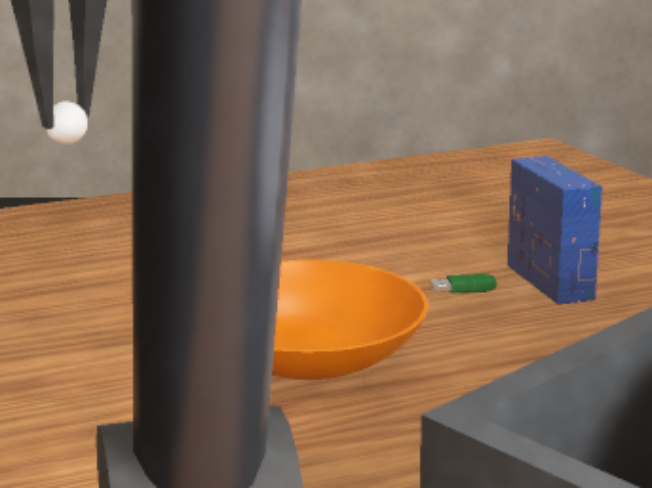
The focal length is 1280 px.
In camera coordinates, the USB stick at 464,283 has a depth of 90.2 centimetres.
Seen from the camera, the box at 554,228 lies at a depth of 87.9 centimetres.
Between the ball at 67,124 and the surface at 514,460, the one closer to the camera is the surface at 514,460.
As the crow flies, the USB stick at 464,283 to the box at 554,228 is 7.2 centimetres.
